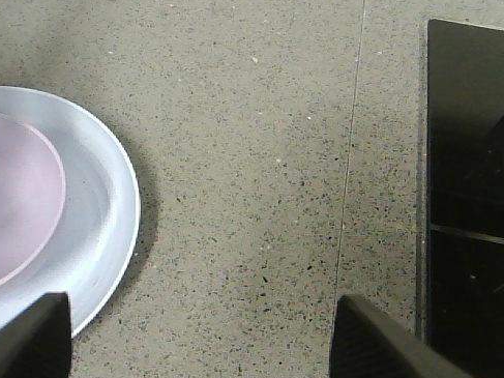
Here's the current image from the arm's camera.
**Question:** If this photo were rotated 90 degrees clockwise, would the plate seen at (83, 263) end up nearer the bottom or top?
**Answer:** top

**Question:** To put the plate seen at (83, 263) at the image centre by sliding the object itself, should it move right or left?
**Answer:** right

